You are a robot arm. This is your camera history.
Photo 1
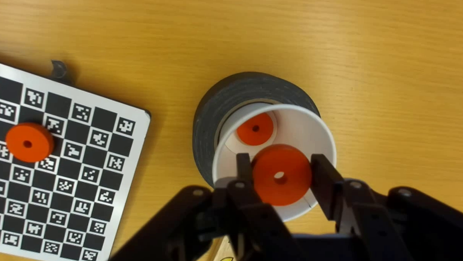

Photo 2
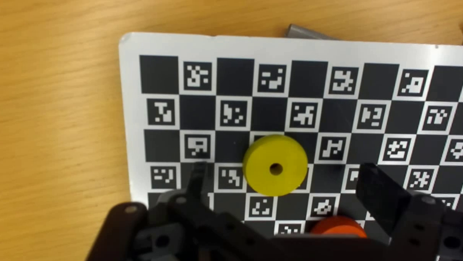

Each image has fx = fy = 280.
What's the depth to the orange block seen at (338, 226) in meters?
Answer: approx. 0.172 m
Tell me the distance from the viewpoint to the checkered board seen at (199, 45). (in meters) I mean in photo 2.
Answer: approx. 0.145 m
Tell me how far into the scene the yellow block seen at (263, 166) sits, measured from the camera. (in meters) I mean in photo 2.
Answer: approx. 0.157 m
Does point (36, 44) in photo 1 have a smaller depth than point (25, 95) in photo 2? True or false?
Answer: false
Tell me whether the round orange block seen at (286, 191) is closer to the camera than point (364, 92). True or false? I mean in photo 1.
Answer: true
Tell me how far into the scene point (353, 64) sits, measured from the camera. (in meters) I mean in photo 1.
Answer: approx. 0.294 m
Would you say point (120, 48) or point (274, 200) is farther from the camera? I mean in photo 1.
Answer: point (120, 48)
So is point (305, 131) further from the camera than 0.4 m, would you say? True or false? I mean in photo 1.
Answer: false
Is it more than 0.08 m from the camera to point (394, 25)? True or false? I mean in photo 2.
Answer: true
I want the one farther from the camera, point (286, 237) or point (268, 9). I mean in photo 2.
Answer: point (268, 9)
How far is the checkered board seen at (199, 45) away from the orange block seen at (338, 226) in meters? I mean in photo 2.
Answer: approx. 0.134 m
